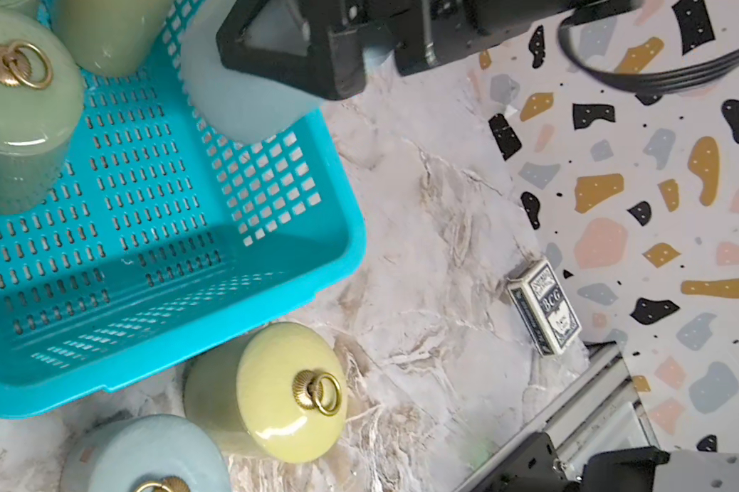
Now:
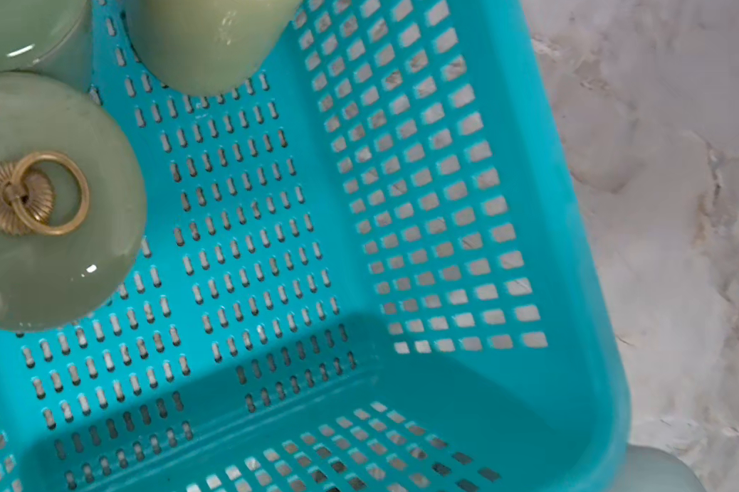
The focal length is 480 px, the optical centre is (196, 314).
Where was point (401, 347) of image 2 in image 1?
[247, 240]
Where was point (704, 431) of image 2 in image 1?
[445, 321]
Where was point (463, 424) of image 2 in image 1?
[284, 261]
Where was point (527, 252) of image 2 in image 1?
[300, 141]
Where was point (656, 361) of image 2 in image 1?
[409, 274]
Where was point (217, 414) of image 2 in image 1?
[125, 285]
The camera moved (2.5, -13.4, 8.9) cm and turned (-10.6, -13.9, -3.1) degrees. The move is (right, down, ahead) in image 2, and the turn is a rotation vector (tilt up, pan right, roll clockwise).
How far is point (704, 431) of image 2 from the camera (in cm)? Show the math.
Same point in image 1: (445, 321)
Lens distortion: small, but non-square pixels can throw off triangulation
Depth ≈ 32.2 cm
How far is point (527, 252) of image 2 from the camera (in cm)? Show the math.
Same point in image 1: (300, 141)
Lens distortion: small, but non-square pixels can throw off triangulation
Depth ≈ 17.7 cm
